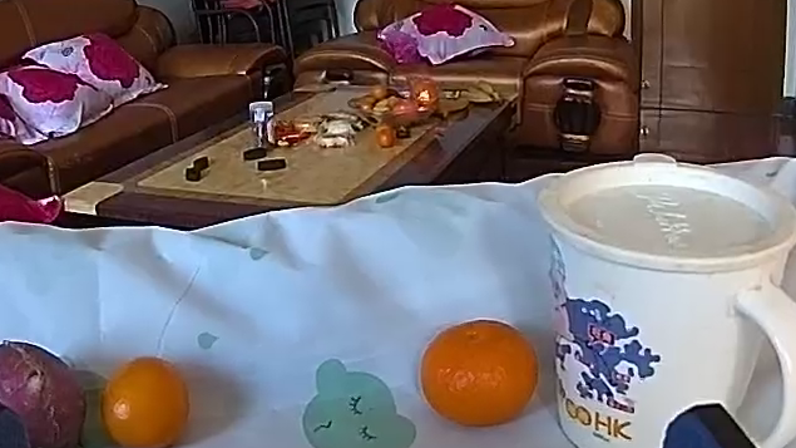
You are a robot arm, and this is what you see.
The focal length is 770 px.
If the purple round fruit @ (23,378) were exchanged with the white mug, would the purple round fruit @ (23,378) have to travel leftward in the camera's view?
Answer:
no
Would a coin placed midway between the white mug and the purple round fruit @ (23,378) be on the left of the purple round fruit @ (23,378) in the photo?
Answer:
no
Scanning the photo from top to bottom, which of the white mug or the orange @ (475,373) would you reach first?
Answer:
the white mug
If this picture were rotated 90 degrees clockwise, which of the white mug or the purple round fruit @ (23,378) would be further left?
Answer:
the purple round fruit
